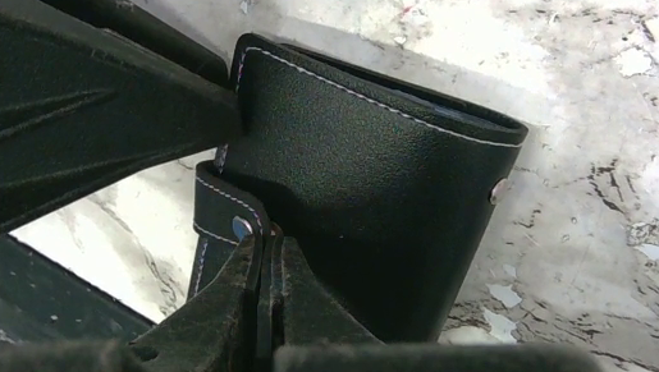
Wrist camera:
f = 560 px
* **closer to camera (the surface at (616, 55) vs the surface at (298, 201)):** The surface at (616, 55).
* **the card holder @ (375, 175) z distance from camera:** 14 cm.
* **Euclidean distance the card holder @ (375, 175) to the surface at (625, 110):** 6 cm.
